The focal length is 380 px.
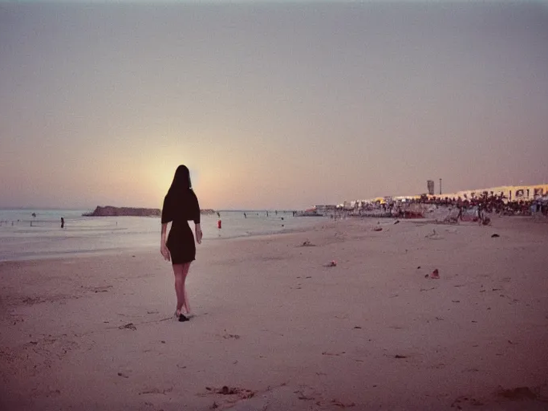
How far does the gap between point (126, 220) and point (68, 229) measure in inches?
1541

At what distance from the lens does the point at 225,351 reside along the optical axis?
3.82m

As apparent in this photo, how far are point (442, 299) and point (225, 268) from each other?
5.67 meters

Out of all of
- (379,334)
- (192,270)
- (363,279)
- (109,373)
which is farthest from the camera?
(192,270)

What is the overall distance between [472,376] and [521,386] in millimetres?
336

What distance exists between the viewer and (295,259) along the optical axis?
36.6 feet

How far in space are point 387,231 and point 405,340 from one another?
1856cm

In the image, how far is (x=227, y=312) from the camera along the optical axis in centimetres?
540

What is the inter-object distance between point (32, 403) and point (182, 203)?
2.96 m

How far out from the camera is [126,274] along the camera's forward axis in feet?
30.3

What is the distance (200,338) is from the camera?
4258mm

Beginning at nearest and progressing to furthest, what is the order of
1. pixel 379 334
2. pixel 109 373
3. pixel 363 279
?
1. pixel 109 373
2. pixel 379 334
3. pixel 363 279

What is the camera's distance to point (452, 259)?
937cm

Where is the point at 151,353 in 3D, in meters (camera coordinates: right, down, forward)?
(-1.24, 1.49, 3.81)

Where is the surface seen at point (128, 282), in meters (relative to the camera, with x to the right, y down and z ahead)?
(-3.11, 1.66, 8.09)

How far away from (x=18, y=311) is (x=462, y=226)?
21475mm

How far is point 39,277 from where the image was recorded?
8.95 m

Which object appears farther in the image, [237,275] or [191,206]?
[237,275]

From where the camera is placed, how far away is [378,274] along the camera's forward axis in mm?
8088

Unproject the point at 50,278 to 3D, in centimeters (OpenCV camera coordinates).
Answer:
(-525, 170, 883)

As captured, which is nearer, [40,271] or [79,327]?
[79,327]

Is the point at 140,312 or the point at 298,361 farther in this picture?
the point at 140,312

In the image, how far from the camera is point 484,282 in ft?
22.0
